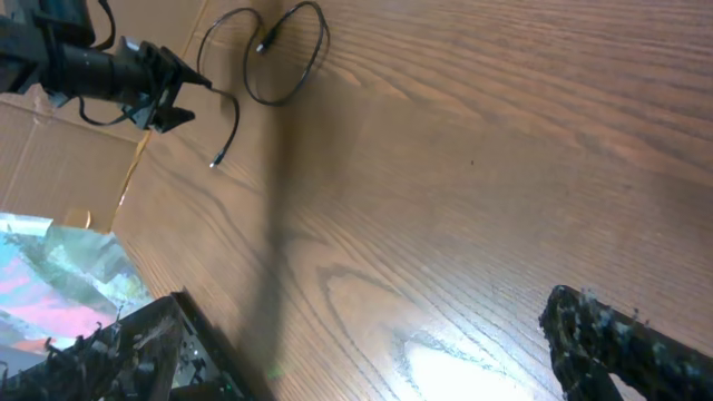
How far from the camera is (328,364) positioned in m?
0.378

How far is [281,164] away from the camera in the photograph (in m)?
0.491

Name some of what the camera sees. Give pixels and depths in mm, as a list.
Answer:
- colourful sheet (56, 267): 761 mm

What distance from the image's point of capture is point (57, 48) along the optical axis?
0.356 m

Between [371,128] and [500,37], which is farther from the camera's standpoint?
[371,128]

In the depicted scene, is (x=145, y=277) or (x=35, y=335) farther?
(x=35, y=335)

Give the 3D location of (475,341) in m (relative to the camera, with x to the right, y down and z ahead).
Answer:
(0.101, 0.118, 0.297)

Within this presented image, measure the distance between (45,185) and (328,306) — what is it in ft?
2.141

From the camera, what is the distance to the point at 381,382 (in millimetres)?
338

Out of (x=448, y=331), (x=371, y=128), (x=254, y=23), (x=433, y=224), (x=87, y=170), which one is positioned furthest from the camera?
(x=87, y=170)

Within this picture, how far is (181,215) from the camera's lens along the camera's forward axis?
62.0cm

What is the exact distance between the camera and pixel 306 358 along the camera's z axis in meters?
0.396

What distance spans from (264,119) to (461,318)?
15.23 inches

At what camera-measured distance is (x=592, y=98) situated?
0.283 meters

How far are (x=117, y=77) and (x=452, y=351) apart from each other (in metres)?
0.457

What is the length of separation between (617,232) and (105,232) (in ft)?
3.000

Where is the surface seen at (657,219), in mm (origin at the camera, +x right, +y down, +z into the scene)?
(208, 15, 244)

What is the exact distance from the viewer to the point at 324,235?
418 millimetres
